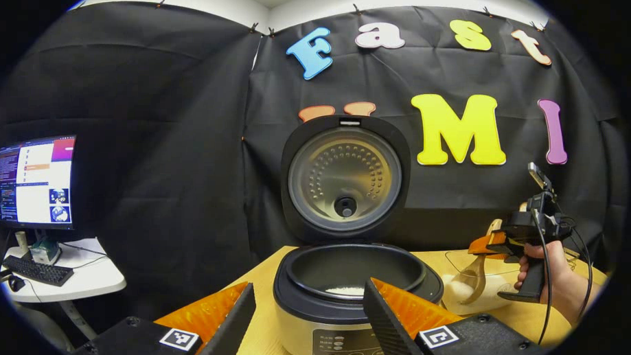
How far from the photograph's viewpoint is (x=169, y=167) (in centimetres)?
72.7

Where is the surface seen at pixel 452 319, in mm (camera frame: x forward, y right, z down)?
(68, 68, 77)

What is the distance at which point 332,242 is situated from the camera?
0.38 meters

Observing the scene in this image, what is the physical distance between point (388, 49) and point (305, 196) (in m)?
0.83

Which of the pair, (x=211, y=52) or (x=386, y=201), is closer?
(x=386, y=201)

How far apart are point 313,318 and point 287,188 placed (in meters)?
0.24

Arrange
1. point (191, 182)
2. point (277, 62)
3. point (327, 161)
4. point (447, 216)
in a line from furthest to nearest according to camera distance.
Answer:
1. point (277, 62)
2. point (191, 182)
3. point (447, 216)
4. point (327, 161)

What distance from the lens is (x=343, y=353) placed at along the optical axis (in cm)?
15.8

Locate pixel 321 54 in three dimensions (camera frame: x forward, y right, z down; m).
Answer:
(0.889, 0.031, -0.670)

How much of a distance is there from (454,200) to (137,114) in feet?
4.00

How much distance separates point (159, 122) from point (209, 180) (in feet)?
1.18

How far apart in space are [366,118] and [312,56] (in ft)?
2.69

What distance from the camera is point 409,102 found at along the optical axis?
0.71 meters

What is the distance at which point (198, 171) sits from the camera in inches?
32.13

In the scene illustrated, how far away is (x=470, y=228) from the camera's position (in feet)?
2.02

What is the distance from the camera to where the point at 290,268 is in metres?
0.27

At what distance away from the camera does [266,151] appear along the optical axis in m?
0.91

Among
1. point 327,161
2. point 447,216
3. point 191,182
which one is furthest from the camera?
point 191,182

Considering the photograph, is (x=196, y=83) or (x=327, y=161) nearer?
(x=327, y=161)

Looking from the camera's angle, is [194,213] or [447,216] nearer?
[447,216]

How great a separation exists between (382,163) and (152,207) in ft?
2.72

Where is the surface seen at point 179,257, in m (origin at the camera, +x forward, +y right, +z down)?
(0.722, -0.570, 0.366)

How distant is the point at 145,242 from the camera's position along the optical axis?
63.3 centimetres
